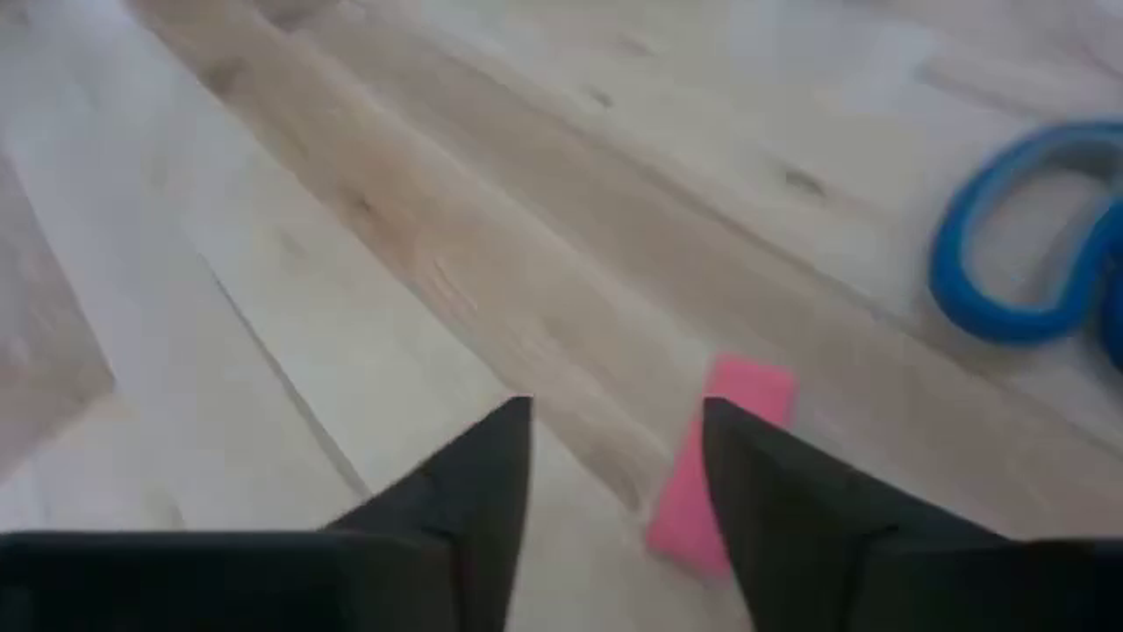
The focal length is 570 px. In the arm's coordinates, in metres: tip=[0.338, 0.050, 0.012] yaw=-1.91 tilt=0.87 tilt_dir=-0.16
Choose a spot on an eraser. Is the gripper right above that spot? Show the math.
Eraser: pixel (686, 509)
Going straight down, the gripper lands at: (634, 458)
Offset right in the picture ~ 0.012 m
Offset up in the picture ~ -0.013 m
Picture right, in the arm's axes = (cos(yaw), sin(yaw)) = (cos(-1.91), sin(-1.91)) = (-0.333, -0.943)
Picture up, in the arm's axes = (-sin(yaw), cos(yaw)) = (0.943, -0.333)
Move = offset right * picture right + offset up * picture up = 0.012 * (-0.333, -0.943) + (-0.013) * (0.943, -0.333) = (-0.016, -0.007) m
New position = tip + move = (0.338, 0.050) + (-0.016, -0.007) = (0.322, 0.043) m
Length of the move = sqrt((-0.016)**2 + (-0.007)**2) = 0.017 m
Lined up (within 0.02 m)? 0.017 < 0.02, so yes
